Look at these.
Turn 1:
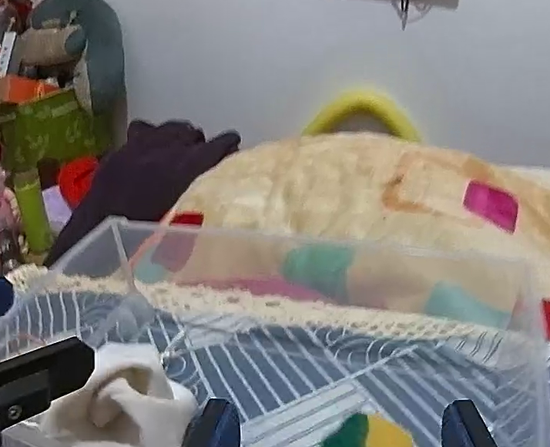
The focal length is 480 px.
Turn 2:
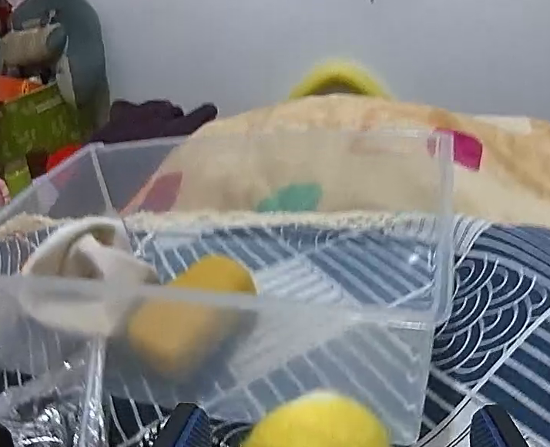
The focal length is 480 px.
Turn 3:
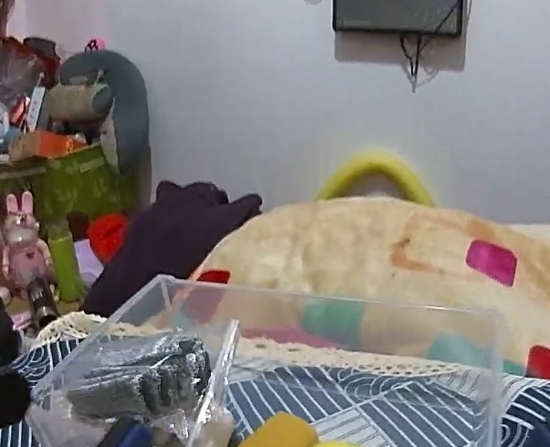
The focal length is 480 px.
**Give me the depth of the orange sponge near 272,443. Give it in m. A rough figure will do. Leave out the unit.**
0.24

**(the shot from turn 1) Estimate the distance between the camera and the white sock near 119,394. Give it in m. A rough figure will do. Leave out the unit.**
0.18

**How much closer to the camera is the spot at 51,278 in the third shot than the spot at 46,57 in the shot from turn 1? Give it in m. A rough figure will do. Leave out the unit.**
0.46

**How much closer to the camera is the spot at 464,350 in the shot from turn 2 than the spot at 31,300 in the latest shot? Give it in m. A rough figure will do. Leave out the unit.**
0.81

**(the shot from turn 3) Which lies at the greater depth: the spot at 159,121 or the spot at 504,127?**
spot at 159,121

